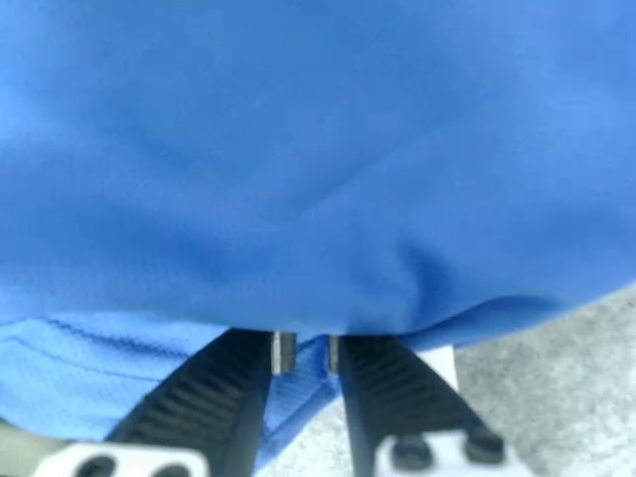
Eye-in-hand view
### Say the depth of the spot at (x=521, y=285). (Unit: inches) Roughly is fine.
Roughly 4 in from the viewpoint.

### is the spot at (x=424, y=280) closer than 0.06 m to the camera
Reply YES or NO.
NO.

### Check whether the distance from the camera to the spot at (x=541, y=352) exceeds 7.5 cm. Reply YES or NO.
YES.

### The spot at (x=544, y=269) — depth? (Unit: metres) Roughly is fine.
Its depth is about 0.11 m.

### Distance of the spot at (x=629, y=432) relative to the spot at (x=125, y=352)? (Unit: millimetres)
It's about 164 mm.

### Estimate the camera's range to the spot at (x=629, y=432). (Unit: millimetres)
The depth is 152 mm.

